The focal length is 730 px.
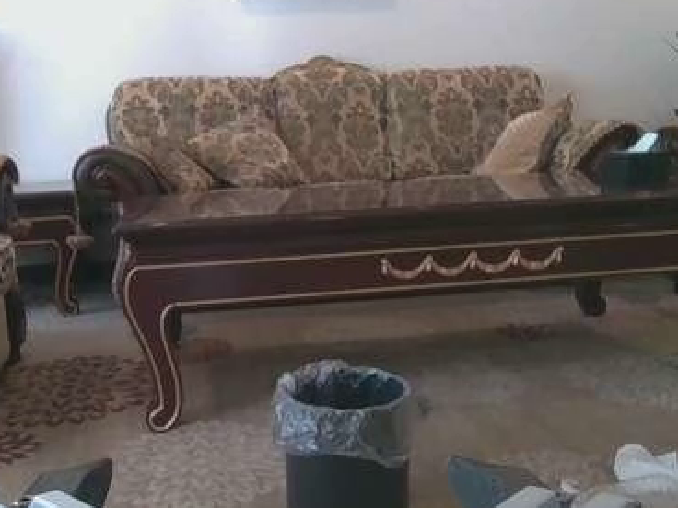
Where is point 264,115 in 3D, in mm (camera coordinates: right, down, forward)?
(-357, -649, 3457)

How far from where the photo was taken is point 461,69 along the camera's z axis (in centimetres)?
374.1

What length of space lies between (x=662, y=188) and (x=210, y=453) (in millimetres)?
1352

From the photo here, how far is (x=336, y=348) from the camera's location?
2390 millimetres

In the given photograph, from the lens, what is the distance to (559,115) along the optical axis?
10.751 feet

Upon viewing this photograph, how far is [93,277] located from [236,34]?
4.615 feet

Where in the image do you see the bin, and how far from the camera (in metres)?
(343, 440), 1.148 metres

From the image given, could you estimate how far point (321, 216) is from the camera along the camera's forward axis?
1728mm

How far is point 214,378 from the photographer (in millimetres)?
2112

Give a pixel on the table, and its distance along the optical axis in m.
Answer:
[463,242], 1.835 m

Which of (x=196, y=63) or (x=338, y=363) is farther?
(x=196, y=63)

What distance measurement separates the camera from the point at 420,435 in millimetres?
1721

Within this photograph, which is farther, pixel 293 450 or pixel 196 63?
pixel 196 63

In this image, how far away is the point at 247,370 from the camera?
2189 mm

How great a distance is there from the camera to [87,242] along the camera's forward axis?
2840 millimetres

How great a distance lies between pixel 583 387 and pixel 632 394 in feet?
0.400

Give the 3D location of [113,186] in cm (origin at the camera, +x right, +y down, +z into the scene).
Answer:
(-87.2, -26.0, 275.5)

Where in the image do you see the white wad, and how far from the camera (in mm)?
(651, 475), 1465 mm

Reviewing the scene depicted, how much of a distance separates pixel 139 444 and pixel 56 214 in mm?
1455

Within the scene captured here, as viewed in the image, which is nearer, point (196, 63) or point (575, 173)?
point (575, 173)
